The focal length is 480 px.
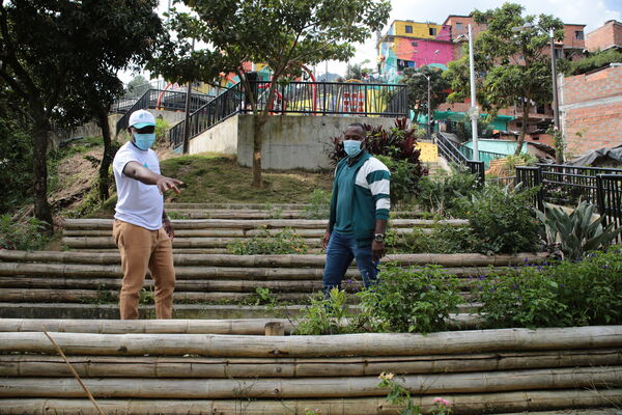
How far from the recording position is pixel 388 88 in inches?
576

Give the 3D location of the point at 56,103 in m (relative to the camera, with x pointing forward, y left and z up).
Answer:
(10.98, 5.80, 2.38)

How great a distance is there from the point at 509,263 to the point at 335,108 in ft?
30.2

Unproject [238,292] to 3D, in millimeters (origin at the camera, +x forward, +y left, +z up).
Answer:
(6051, 906, -1062)

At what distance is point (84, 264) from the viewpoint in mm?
6484

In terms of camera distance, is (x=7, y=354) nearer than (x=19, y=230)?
Yes

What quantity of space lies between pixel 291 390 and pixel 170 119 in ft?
88.1

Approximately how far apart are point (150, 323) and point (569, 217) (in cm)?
580

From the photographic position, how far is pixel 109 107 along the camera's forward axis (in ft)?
39.2

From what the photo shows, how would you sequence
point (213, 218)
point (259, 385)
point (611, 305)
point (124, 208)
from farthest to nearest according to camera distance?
point (213, 218) > point (124, 208) > point (611, 305) > point (259, 385)

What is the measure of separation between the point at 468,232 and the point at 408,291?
3963 millimetres

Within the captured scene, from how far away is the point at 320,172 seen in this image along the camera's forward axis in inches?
550

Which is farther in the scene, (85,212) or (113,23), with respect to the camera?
(85,212)

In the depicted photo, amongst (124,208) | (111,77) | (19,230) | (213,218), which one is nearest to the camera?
(124,208)

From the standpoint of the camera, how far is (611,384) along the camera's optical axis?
3.10 meters

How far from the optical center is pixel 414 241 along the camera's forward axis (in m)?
7.06

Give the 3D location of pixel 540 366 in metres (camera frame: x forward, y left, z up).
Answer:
(3.14, -1.50, -1.04)

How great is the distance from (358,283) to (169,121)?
2399 cm

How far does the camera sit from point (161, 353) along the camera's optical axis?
3031 millimetres

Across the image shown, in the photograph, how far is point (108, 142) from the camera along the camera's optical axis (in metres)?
11.5

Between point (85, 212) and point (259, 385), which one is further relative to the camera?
point (85, 212)

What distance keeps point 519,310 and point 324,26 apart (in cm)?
1009

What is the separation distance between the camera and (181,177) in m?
12.4
